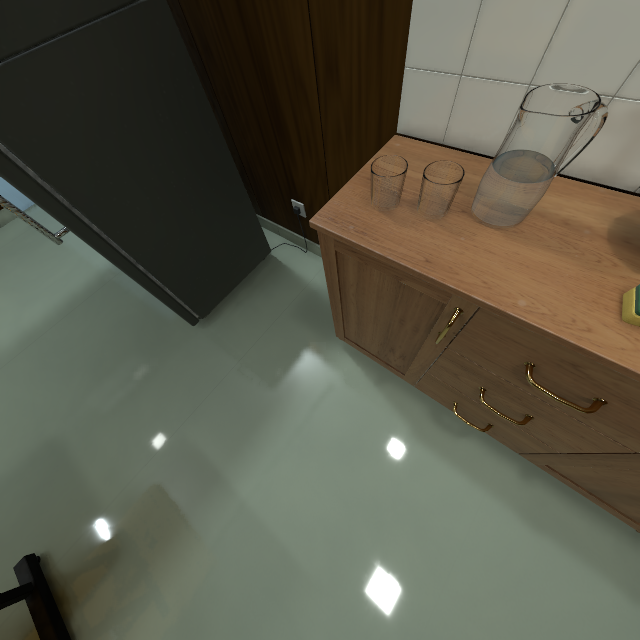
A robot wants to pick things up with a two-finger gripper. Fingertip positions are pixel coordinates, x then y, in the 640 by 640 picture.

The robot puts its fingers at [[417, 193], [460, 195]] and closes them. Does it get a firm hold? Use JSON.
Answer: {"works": true}

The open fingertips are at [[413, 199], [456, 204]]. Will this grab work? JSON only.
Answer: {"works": false, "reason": "slips"}

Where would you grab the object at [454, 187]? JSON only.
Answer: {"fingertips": [[416, 191], [458, 197]]}

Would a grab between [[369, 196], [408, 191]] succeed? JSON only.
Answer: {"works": false, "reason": "slips"}

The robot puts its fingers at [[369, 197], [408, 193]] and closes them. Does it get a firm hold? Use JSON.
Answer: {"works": false, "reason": "slips"}

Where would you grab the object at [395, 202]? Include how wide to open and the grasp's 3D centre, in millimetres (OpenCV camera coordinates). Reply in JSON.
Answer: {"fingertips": [[368, 188], [407, 185]], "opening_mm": 85, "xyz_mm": [153, -299, 577]}

